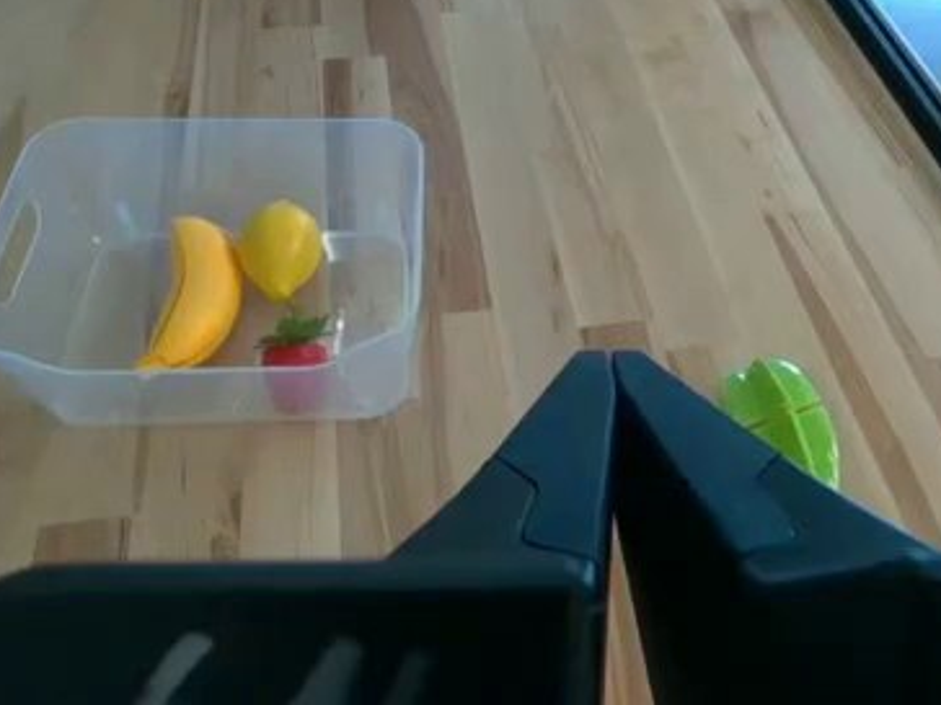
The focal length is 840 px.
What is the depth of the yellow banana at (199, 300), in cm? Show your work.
Actual span ≈ 3.6 cm
Opposite edges: (169, 293), (239, 311)
Span in the image = sqrt((239 - 169)^2 + (311 - 293)^2) = 72 px
Depth = focal length * actual span / span in the image = 840 * 3.6 / 72 = 42.0 cm
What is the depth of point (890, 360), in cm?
46.8
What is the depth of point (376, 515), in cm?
38.9
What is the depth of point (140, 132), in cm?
45.2
